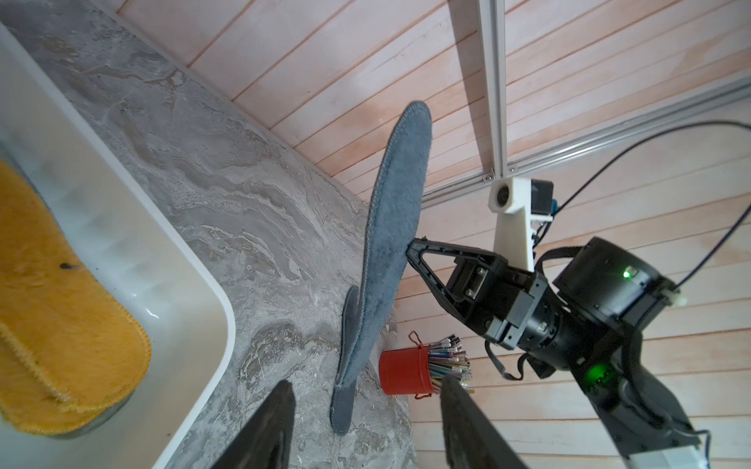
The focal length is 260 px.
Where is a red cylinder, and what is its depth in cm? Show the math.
Location: (403, 365)
Opposite edges: (379, 375), (428, 369)
Size in the image = √((428 − 379)² + (375 − 369)²) = 49 px
True size ≈ 10.9 cm
Distance = focal length × true size / size in the image = 260 × 10.9 / 49 = 57.8 cm
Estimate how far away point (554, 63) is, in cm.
47.0
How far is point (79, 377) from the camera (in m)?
0.17
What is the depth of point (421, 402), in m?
0.70
